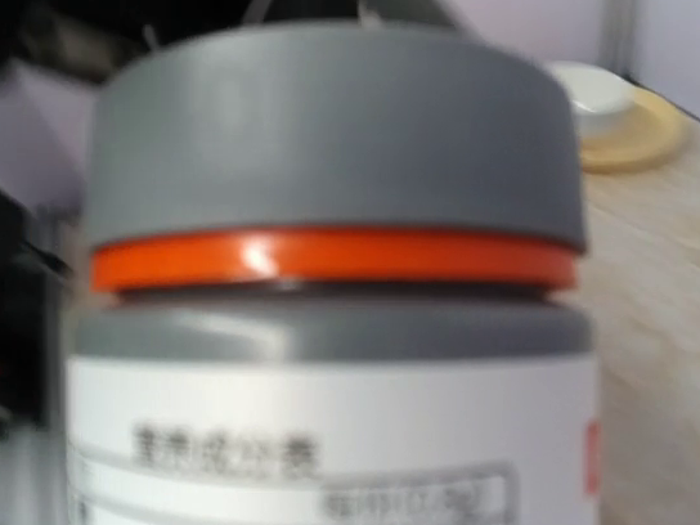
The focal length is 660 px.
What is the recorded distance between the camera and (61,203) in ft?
2.266

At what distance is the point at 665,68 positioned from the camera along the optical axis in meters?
0.787

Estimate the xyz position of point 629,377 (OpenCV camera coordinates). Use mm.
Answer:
(192, 79, 430)

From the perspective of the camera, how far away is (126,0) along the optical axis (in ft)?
0.441

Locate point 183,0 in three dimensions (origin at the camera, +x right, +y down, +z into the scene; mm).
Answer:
(-38, -60, 142)

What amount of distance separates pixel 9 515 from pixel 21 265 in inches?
7.13

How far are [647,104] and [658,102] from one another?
0.040 ft

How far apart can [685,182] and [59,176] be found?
653mm

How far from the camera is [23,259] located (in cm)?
44.5

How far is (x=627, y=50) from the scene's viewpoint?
838 millimetres

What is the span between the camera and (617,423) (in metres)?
0.401

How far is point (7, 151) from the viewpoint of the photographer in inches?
24.93

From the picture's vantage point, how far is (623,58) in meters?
0.844

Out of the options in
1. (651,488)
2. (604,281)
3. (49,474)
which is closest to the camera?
(651,488)

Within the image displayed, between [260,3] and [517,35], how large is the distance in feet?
2.352

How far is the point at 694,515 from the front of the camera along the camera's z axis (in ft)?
1.125

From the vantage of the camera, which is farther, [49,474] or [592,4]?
[592,4]

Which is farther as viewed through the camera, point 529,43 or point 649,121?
point 529,43

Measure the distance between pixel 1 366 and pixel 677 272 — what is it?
547mm

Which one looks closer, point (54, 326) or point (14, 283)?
point (14, 283)

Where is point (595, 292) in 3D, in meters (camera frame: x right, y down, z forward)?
(0.193, 0.024, 0.501)

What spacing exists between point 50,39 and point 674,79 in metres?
0.830

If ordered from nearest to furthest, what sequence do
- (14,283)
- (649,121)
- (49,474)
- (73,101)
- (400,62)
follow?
(400,62) → (49,474) → (14,283) → (73,101) → (649,121)
